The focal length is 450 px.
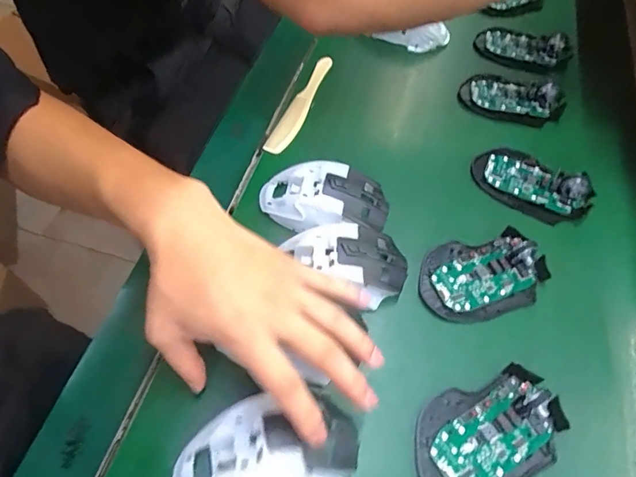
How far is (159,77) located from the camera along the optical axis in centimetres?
63.7

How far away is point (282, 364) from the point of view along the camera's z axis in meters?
0.264

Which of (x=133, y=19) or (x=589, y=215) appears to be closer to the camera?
(x=589, y=215)

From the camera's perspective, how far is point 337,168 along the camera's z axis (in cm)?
40.9

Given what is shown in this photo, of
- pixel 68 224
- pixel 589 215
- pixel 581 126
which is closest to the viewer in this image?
pixel 589 215

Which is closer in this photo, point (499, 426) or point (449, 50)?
point (499, 426)

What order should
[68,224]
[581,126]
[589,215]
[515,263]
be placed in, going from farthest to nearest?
[68,224]
[581,126]
[589,215]
[515,263]

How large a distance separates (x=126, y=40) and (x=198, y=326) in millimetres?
501

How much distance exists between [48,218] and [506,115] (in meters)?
1.240

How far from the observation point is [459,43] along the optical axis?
57.7 cm

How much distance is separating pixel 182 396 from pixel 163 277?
11.2 centimetres

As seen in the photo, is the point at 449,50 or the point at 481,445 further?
the point at 449,50

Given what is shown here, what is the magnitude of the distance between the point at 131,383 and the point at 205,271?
12.7 cm

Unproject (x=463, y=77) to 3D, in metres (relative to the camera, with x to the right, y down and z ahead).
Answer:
(0.175, -0.194, 0.541)

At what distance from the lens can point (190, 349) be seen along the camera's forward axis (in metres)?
0.290

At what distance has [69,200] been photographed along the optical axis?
32.7 cm

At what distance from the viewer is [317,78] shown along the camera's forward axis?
1.741 feet

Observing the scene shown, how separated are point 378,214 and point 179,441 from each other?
24.2 cm

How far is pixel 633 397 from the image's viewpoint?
0.350 meters

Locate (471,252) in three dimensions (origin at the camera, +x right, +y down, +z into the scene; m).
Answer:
(0.137, 0.012, 0.401)

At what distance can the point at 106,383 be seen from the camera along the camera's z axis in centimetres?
32.8

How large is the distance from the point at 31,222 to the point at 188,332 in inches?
48.20

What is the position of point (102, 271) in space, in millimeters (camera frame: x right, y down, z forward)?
(-599, 92, 1245)
